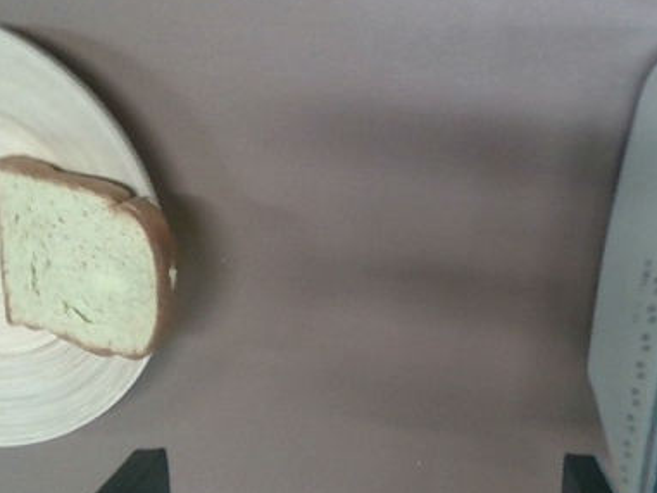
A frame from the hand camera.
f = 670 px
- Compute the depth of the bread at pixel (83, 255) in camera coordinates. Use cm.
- Approximately 44.3 centimeters.
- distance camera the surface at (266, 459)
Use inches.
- It's about 20.3 inches away.
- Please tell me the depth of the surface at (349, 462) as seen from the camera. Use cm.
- 49.9 centimeters or so.
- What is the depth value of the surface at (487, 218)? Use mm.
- 420 millimeters, roughly.
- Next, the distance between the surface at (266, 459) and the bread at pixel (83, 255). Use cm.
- Straight line: 20.1 centimeters.
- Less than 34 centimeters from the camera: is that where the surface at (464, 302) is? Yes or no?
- no
